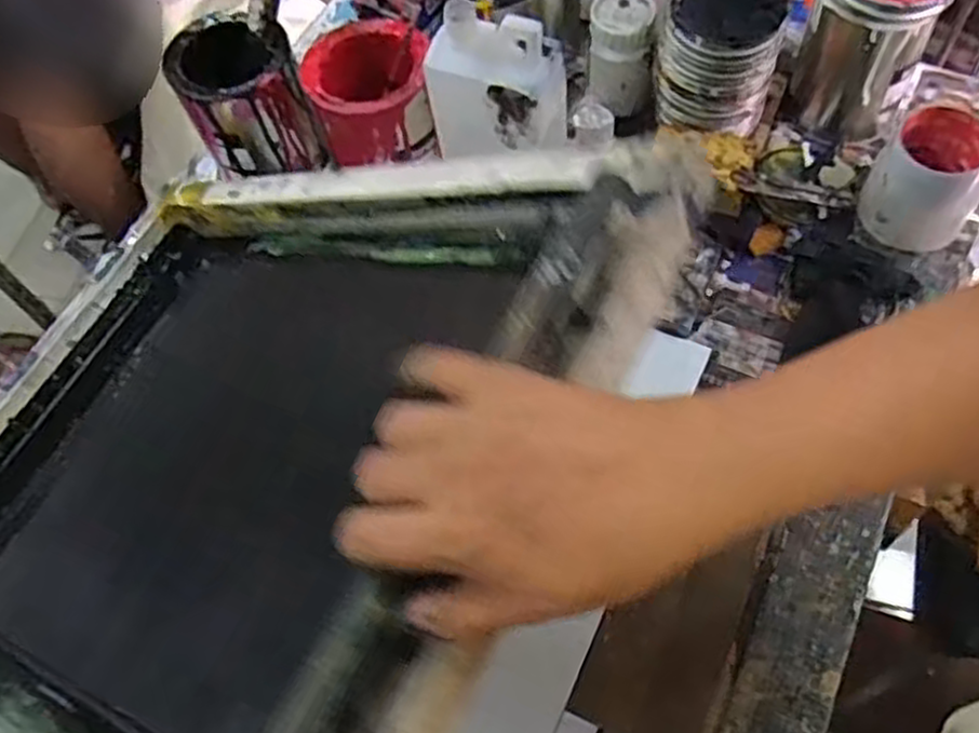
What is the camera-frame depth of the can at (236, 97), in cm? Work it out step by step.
Opposite edges: (212, 17), (274, 175)
Real size parallel to the image plane ≈ 15.9 cm
Size in the image = √((274 − 212)² + (175 − 17)²) = 170 px
Focal length ≈ 800 px
Depth = focal length × real size ÷ size in the image = 800 × 15.9 ÷ 170 = 74.8 cm
